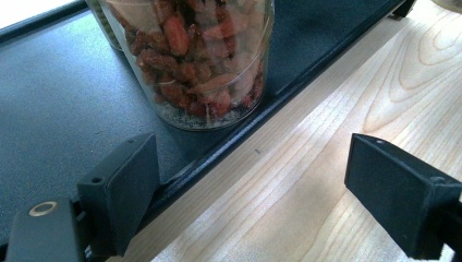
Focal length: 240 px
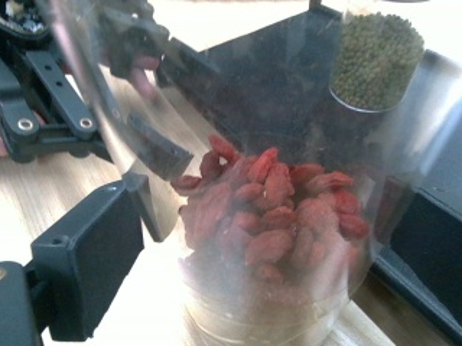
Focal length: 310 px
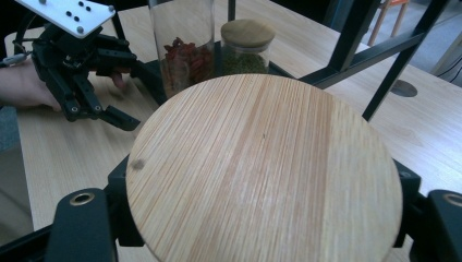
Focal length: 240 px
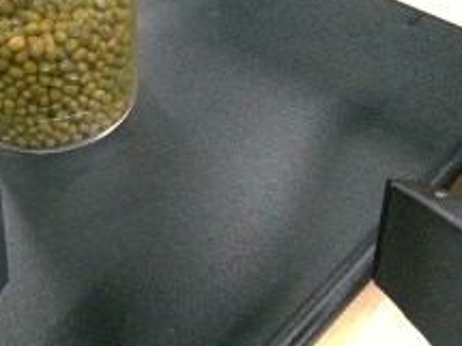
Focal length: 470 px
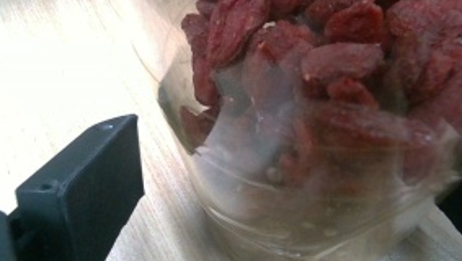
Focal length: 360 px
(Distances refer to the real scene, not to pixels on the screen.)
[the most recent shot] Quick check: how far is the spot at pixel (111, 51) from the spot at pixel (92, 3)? 4.1 cm
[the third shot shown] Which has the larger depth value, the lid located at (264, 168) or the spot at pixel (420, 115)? the spot at pixel (420, 115)
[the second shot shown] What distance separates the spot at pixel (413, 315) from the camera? 13.3 cm
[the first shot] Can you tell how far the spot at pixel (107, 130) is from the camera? 12.9 cm
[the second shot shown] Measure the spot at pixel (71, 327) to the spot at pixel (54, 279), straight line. 1.2 cm
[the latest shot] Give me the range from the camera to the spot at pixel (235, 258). 9.3 cm
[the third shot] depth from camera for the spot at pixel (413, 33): 20.5 cm
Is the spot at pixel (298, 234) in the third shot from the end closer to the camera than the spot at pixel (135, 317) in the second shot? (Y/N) Y
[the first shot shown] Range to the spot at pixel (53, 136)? 12.8 cm
